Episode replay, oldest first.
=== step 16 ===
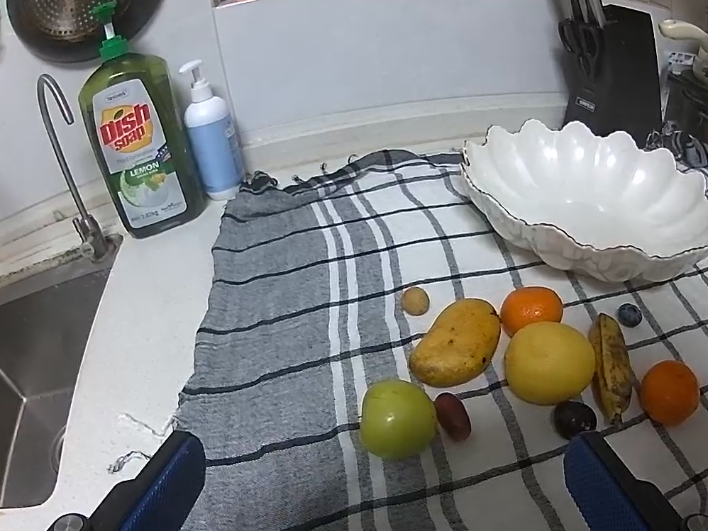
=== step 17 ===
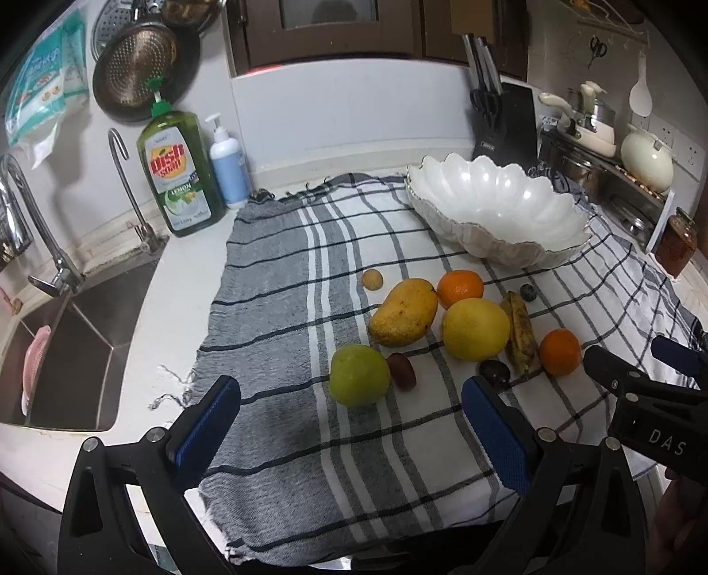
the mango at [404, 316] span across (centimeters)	4.7
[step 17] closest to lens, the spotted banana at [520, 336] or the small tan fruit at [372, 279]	spotted banana
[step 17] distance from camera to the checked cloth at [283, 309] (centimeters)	28.3
